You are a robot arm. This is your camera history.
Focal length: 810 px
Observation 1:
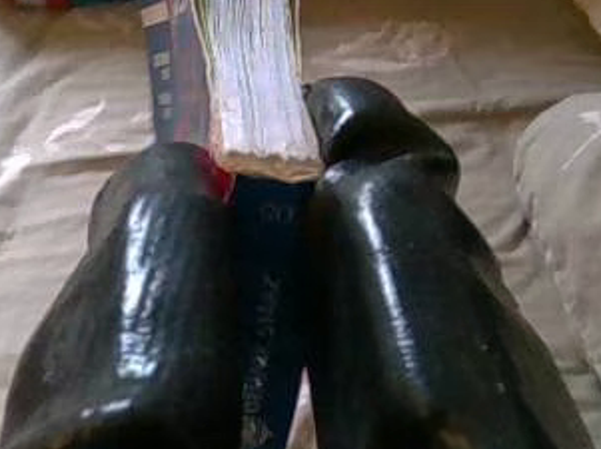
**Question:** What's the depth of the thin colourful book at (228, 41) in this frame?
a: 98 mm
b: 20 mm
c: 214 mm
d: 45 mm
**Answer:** a: 98 mm

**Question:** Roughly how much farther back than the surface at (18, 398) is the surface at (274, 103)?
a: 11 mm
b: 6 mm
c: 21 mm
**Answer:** c: 21 mm

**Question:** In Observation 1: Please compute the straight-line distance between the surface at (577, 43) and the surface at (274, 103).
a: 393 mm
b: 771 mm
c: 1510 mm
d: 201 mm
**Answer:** b: 771 mm

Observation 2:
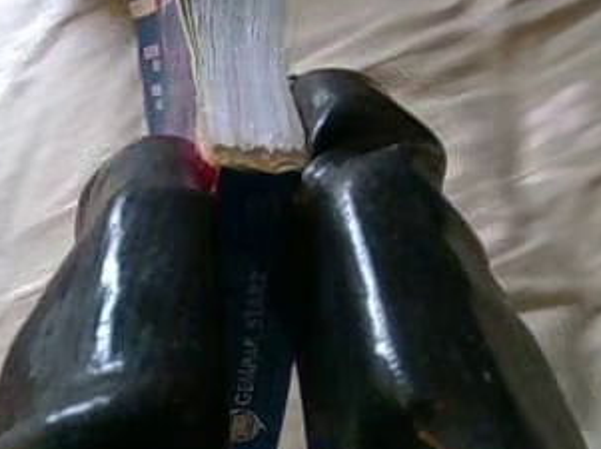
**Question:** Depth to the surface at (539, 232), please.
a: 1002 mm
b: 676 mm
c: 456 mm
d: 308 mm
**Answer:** c: 456 mm

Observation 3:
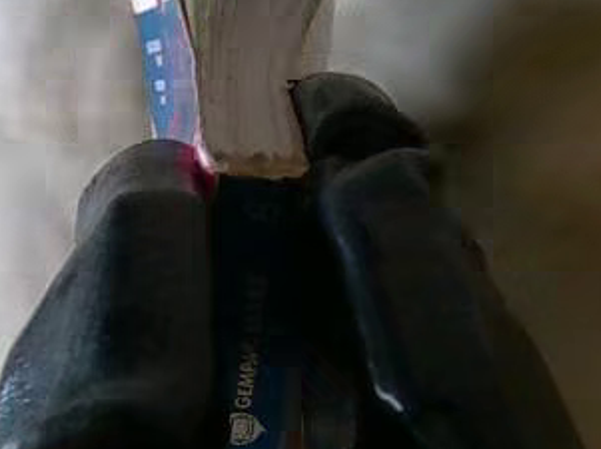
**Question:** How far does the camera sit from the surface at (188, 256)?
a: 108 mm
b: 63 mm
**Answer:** b: 63 mm

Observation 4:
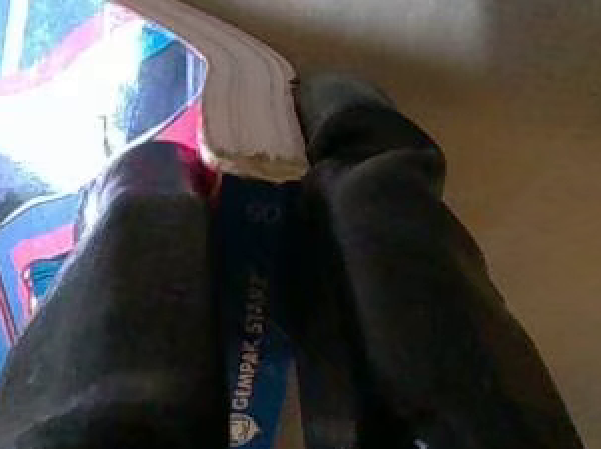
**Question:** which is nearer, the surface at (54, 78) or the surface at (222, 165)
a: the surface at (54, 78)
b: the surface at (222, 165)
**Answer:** b: the surface at (222, 165)

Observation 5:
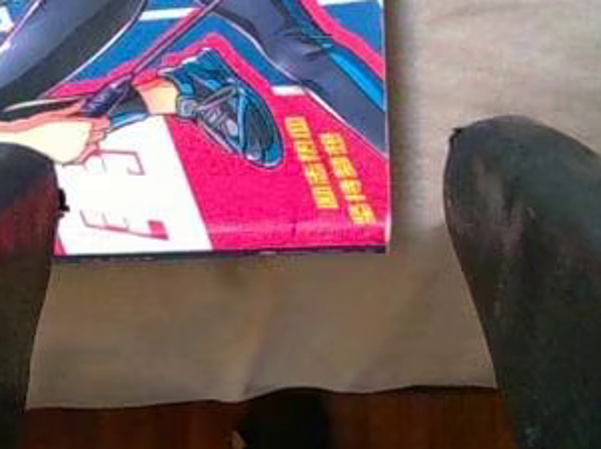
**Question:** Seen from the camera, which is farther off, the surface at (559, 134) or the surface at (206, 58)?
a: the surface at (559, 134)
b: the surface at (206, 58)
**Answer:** b: the surface at (206, 58)

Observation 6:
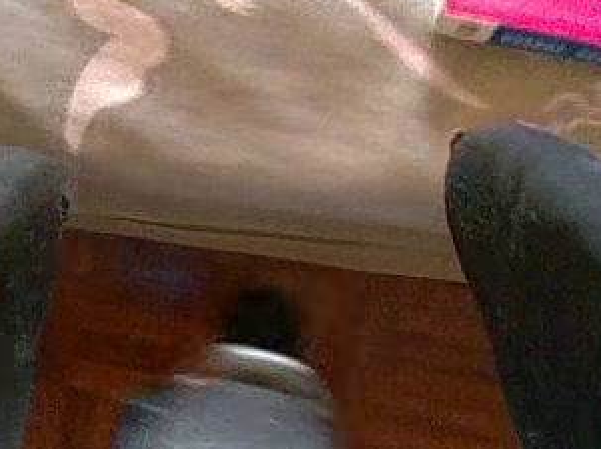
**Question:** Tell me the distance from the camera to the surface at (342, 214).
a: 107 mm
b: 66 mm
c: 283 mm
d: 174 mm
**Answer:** c: 283 mm

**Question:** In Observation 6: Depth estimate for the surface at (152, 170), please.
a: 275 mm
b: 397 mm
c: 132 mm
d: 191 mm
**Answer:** a: 275 mm

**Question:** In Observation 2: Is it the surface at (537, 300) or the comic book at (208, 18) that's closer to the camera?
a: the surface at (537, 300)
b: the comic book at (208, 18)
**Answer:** b: the comic book at (208, 18)

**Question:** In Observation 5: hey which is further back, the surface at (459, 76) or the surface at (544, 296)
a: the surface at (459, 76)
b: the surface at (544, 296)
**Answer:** a: the surface at (459, 76)

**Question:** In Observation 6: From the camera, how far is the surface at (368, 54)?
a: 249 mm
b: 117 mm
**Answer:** a: 249 mm

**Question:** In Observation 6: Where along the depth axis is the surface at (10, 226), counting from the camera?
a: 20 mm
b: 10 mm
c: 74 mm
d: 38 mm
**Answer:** c: 74 mm

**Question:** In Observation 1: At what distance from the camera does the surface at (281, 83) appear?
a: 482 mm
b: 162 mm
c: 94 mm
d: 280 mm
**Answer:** c: 94 mm

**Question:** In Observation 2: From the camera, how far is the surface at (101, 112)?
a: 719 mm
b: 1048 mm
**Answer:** a: 719 mm

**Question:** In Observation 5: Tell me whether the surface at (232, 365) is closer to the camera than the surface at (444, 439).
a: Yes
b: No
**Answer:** a: Yes

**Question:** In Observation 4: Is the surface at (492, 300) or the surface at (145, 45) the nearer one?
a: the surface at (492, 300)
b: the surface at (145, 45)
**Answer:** a: the surface at (492, 300)

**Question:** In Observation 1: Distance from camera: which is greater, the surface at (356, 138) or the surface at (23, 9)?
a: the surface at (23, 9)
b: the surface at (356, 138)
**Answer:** a: the surface at (23, 9)

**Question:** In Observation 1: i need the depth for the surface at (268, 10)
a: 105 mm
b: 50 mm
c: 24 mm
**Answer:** a: 105 mm

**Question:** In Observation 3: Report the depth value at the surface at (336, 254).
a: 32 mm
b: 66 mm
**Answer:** b: 66 mm

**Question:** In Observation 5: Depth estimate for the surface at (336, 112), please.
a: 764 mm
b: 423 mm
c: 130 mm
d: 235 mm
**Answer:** d: 235 mm

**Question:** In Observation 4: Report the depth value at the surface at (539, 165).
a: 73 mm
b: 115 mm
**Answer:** b: 115 mm

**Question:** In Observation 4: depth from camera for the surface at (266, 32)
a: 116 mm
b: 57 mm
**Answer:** a: 116 mm

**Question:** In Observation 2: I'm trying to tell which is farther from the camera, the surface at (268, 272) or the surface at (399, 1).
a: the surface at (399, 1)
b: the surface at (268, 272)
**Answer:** a: the surface at (399, 1)

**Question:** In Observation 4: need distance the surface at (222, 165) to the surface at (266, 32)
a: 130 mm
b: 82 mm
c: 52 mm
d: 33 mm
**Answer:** d: 33 mm

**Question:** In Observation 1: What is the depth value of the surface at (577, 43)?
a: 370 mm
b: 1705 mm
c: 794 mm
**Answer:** c: 794 mm

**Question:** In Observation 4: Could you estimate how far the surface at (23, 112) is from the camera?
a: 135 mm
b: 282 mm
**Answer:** a: 135 mm

